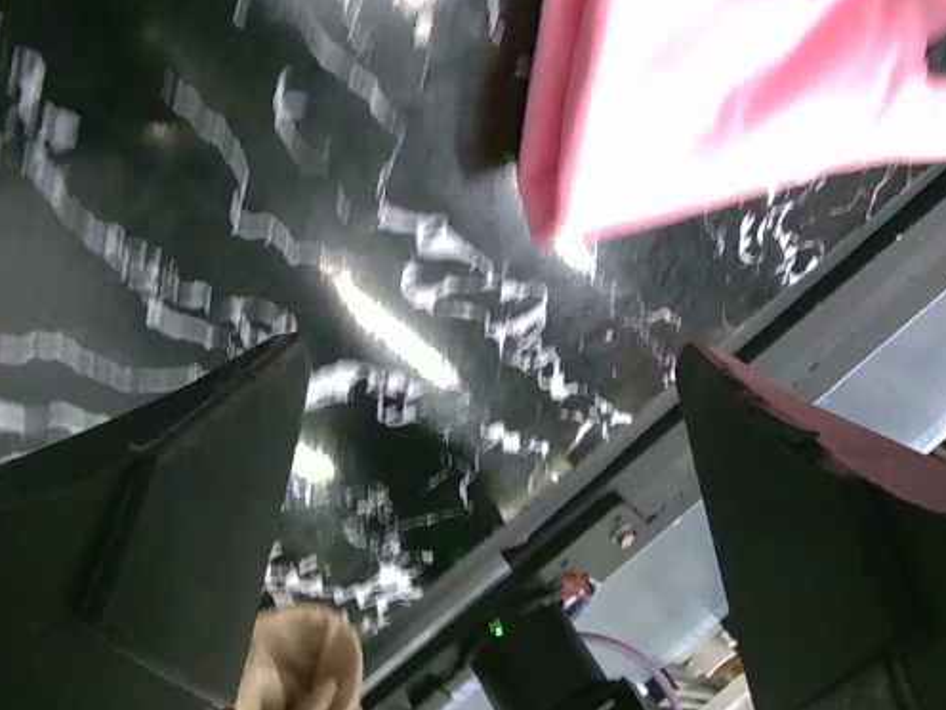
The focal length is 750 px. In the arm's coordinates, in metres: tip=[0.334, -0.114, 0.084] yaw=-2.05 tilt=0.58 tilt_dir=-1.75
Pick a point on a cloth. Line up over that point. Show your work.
Cloth: at (739, 16)
Going straight down, the gripper lands at: (345, 177)
Gap right in the picture ≈ 0.113 m
Gap up in the picture ≈ 0.029 m
Picture right, in the arm's axes = (cos(yaw), sin(yaw)) = (cos(-2.05), sin(-2.05)) = (-0.461, -0.887)
Picture up, in the arm's axes = (-sin(yaw), cos(yaw)) = (0.887, -0.461)
Move = gap right × picture right + gap up × picture up = 0.113 × (-0.461, -0.887) + 0.029 × (0.887, -0.461) = (-0.026, -0.114) m
Goal = tip + move = (0.334, -0.114) + (-0.026, -0.114) = (0.308, -0.228) m
Length of the move = √((-0.026)² + (-0.114)²) = 0.117 m
Lined up already (within 0.02 m)? 0.117 ≥ 0.02, so no
